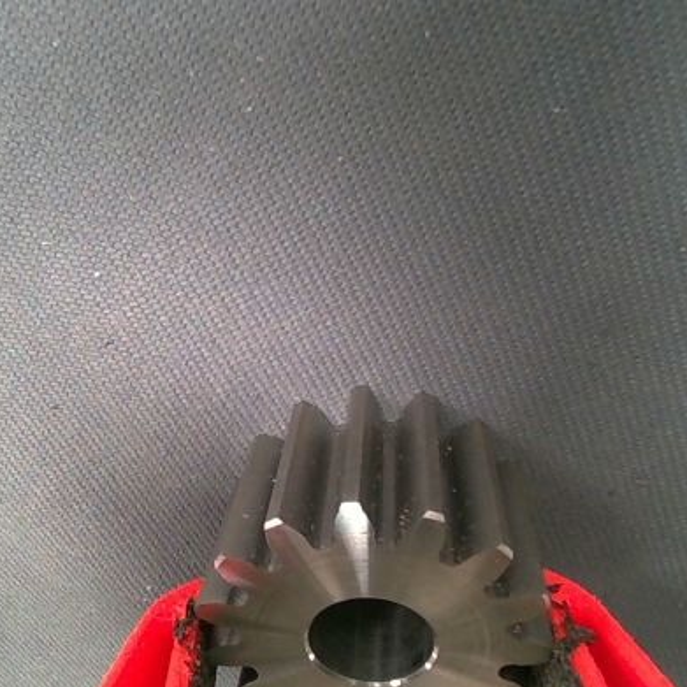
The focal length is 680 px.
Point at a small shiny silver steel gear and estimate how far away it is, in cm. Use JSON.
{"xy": [375, 592], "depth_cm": 7.4}
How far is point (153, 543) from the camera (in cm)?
10.4
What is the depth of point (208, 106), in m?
0.070
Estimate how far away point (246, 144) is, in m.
0.071
